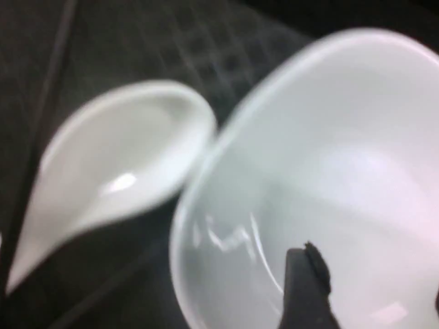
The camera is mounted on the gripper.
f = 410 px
The picture puts the spoon at 117,155 at a depth of 6.1 inches.
The distance between the camera and point 78,286 comes out to 6.3 inches.
The real-world distance between the spoon at 117,155 and point 250,135 is approximately 2.0 inches.
The picture puts point 137,141 at a depth of 6.2 inches.
Point 357,101 and point 249,208 sit about 2.1 inches from each other.
Point 78,286 and point 137,141 are 2.4 inches apart.
The z-distance from the camera to point 357,101 is 5.7 inches.
